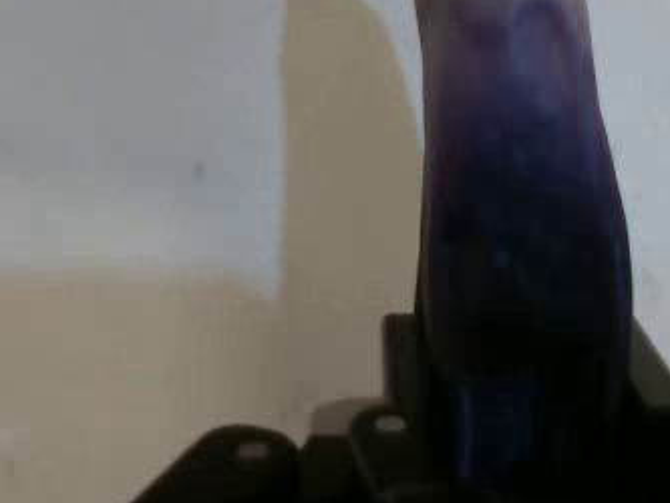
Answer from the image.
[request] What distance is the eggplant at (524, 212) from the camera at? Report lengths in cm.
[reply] Along the camera's viewing axis, the eggplant at (524, 212) is 14.6 centimetres out.
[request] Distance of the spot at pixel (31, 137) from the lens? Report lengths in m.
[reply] The camera is separated from the spot at pixel (31, 137) by 0.254 metres.
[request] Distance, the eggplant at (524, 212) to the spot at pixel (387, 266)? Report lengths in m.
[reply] As the crow flies, the eggplant at (524, 212) to the spot at pixel (387, 266) is 0.114 metres.
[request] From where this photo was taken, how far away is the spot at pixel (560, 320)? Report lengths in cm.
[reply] The spot at pixel (560, 320) lies at roughly 14.9 centimetres from the camera.
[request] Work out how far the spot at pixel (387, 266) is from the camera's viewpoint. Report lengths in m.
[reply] Looking through the camera, the spot at pixel (387, 266) is about 0.259 metres away.
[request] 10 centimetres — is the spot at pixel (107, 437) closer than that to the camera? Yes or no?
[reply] no
